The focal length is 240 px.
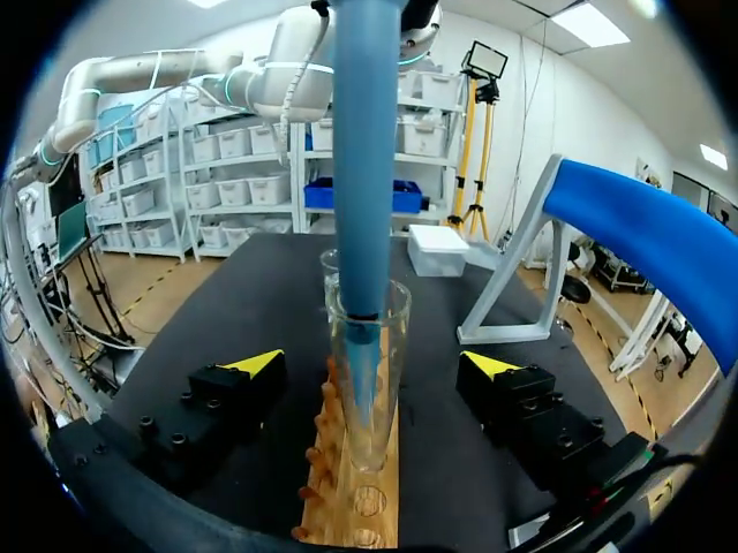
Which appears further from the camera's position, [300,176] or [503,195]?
[503,195]

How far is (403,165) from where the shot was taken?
2.076 metres

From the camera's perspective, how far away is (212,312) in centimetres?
33.8

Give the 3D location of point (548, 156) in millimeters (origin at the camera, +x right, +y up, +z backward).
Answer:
(1876, 1217, -1914)

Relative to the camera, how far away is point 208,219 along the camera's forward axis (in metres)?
2.106

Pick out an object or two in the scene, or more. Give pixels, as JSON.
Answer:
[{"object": "test tube", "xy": [366, 393]}]

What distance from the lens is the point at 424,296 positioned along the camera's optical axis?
41.8 centimetres

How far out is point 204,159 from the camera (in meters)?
1.582

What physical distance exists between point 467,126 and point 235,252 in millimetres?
1546

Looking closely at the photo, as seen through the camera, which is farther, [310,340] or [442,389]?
[310,340]

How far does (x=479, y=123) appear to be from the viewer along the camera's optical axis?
1.807 m

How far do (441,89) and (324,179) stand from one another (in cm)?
126.4

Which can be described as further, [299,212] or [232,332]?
[299,212]

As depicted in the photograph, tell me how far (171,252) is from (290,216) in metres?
1.474

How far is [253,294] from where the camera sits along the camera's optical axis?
394 millimetres

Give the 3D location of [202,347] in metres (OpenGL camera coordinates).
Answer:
(-0.244, -0.111, -0.270)

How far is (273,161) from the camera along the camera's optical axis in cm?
201.0

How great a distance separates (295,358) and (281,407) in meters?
0.073
